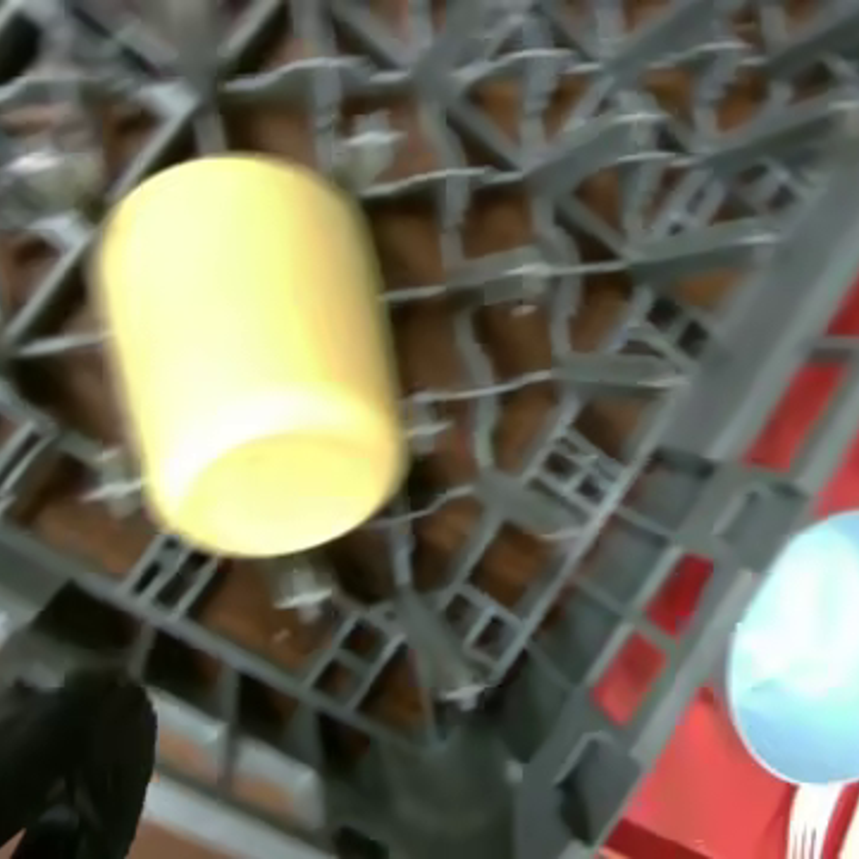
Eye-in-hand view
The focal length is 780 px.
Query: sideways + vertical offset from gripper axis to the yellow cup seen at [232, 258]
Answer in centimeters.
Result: left by 6.7 cm; up by 2.9 cm
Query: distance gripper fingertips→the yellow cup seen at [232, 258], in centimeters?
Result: approx. 12.9 cm
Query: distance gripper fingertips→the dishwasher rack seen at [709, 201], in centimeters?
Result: approx. 26.0 cm
